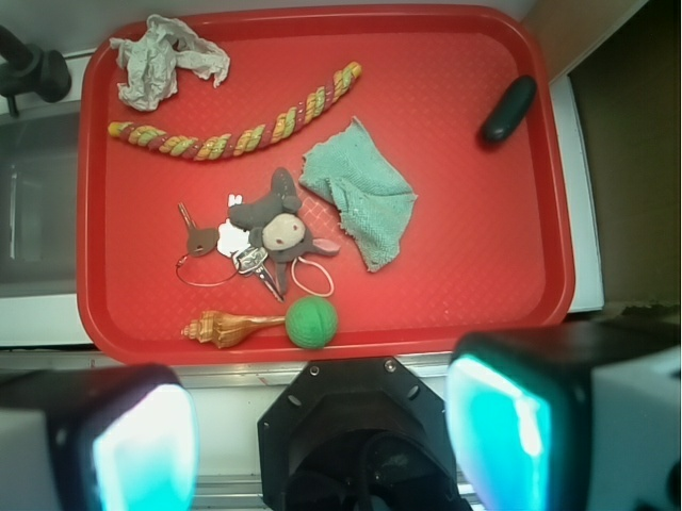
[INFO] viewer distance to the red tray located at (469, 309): 294mm
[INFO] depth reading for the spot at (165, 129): 309mm
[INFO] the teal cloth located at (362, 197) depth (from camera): 291mm
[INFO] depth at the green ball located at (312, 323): 268mm
